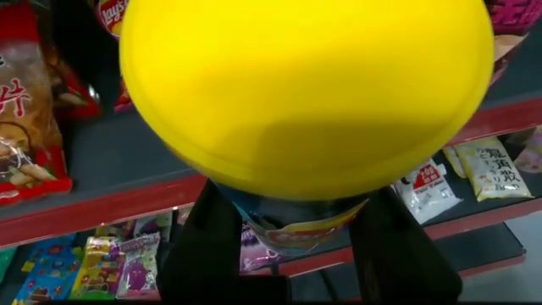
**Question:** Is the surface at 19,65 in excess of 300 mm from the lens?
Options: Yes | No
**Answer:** Yes

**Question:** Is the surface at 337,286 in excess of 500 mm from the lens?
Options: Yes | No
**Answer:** Yes

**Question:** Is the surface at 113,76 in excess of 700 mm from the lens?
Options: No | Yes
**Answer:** No

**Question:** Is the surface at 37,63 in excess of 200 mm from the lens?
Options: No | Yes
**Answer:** Yes

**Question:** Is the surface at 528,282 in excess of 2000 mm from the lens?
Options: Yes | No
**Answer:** No

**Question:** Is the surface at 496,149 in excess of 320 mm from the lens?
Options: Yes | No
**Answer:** Yes

